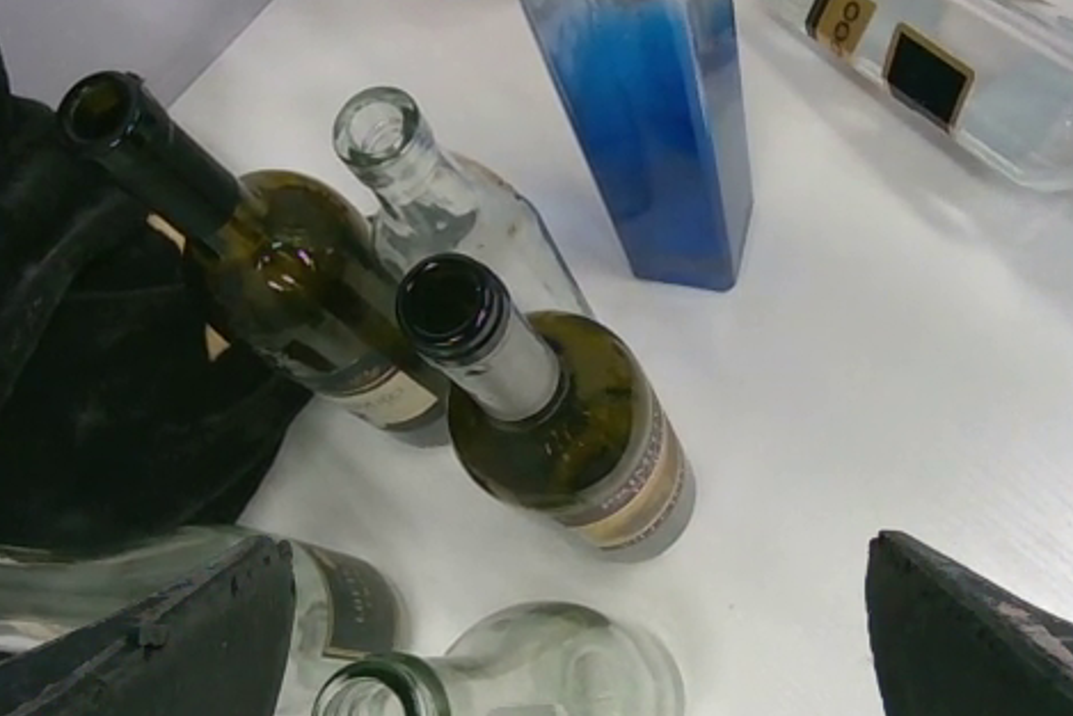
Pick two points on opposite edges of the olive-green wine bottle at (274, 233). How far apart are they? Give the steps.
Real size ≈ 6.8 cm
Opposite edges: (217, 327), (309, 177)
Size in pixels = √((309 − 217)² + (327 − 177)²) = 176 px
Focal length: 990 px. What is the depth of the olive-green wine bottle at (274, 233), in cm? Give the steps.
Distance = focal length × real size / size in pixels = 990 × 6.8 / 176 = 38.2 cm
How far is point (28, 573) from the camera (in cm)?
29.7
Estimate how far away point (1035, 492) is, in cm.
48.6
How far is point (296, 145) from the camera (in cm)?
62.5
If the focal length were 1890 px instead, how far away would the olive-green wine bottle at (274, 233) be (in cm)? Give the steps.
Distance = focal length × real size / size in pixels = 1890 × 6.8 / 176 = 73.0 cm
